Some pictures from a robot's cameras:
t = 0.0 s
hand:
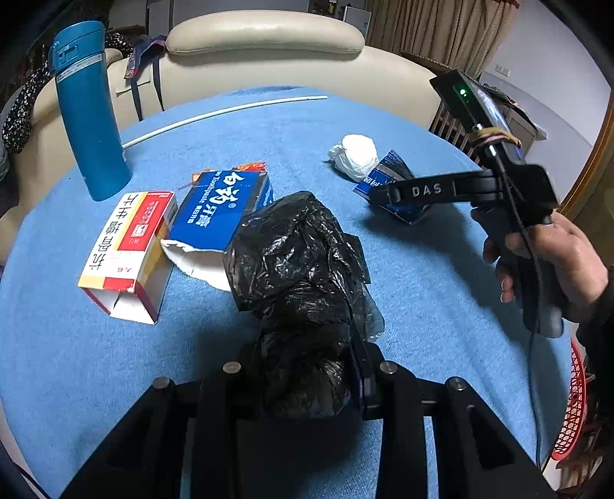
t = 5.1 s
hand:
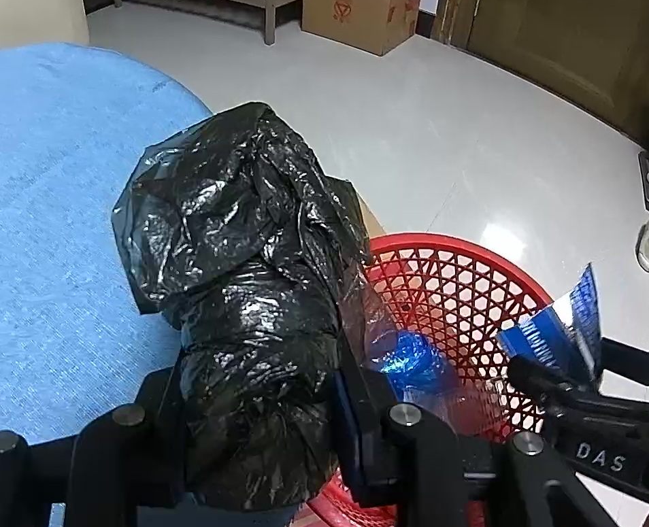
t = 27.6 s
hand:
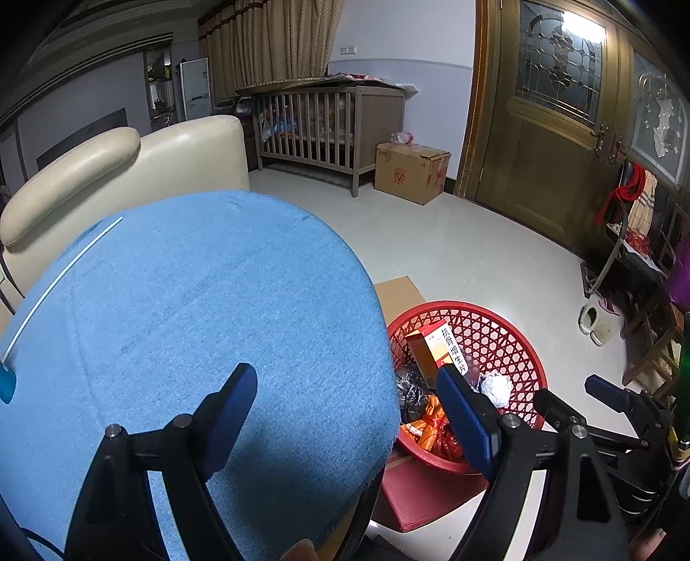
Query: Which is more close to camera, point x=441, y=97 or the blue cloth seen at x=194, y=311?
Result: The blue cloth seen at x=194, y=311.
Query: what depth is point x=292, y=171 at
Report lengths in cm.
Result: About 230.4 cm.
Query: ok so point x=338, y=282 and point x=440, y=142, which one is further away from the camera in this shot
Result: Point x=440, y=142.
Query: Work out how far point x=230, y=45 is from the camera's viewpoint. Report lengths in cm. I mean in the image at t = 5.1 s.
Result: About 167.3 cm.
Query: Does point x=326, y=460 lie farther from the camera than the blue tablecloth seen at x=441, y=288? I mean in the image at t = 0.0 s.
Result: No.
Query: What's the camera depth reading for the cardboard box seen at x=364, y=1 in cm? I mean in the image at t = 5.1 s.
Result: About 155.9 cm.
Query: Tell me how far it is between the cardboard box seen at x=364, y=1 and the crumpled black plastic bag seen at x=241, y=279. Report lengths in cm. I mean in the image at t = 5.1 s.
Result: About 186.1 cm.
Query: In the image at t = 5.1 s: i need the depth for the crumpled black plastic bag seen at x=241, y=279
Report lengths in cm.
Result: About 9.8 cm.
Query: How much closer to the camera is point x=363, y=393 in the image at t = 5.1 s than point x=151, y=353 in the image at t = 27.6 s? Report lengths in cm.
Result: 14.3 cm.
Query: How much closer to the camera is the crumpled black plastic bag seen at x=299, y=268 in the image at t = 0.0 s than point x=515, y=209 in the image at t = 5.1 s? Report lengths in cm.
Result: 111.7 cm.
